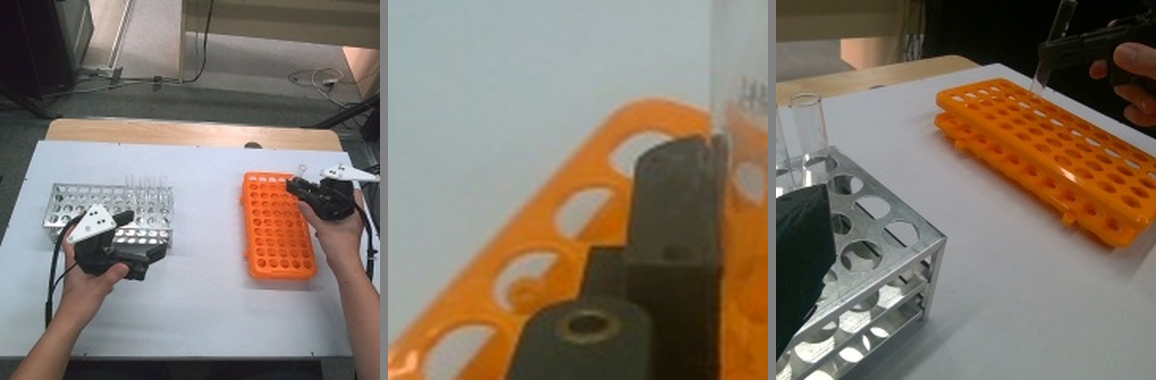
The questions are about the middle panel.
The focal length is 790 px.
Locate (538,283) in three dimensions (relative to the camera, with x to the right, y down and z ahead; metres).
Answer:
(-0.008, 0.021, 0.179)

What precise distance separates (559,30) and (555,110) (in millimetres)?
49

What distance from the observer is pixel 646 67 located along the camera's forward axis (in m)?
0.300

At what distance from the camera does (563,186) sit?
0.195 m

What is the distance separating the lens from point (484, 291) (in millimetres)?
177

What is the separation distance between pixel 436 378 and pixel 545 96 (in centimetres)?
15.0

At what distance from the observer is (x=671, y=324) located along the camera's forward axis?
7.9cm

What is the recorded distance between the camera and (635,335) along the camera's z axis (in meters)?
0.072

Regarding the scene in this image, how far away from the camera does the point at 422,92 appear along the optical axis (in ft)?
1.025

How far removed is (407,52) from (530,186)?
9.9cm

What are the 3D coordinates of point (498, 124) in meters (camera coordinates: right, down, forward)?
(-0.027, -0.023, 0.292)

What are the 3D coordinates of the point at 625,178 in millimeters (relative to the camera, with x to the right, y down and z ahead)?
(12, -3, 195)

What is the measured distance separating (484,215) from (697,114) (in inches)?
3.49

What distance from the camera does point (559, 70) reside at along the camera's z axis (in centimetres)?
30.8

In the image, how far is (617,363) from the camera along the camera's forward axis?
68 mm

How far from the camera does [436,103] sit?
306 millimetres

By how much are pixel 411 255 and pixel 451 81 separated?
85mm
